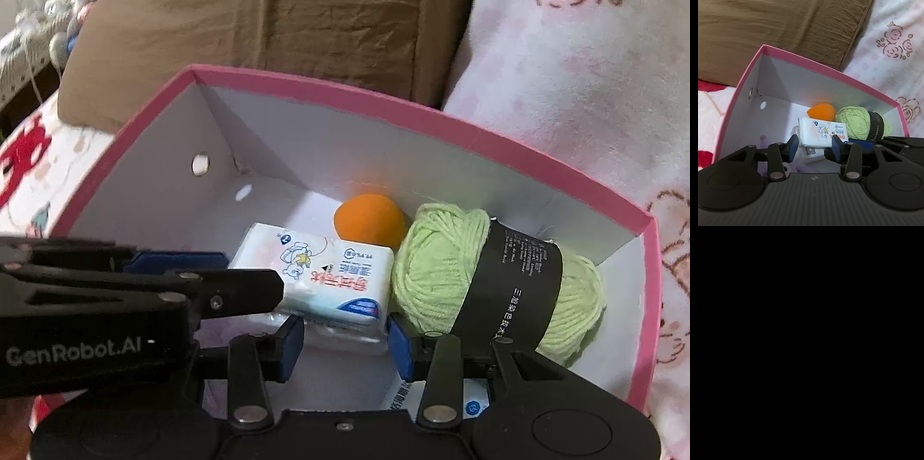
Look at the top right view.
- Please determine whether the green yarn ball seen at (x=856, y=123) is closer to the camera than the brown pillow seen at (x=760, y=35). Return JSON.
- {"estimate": false}
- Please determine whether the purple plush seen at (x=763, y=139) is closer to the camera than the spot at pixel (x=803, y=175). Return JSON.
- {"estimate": false}
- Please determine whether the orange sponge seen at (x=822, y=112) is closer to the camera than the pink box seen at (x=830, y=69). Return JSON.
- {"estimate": false}
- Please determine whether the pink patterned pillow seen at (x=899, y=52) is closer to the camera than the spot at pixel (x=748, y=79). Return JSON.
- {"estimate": false}
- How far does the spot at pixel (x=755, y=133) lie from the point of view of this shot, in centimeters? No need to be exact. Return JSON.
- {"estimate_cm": 20}
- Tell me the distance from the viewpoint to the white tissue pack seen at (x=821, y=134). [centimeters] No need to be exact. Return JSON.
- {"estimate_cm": 19}
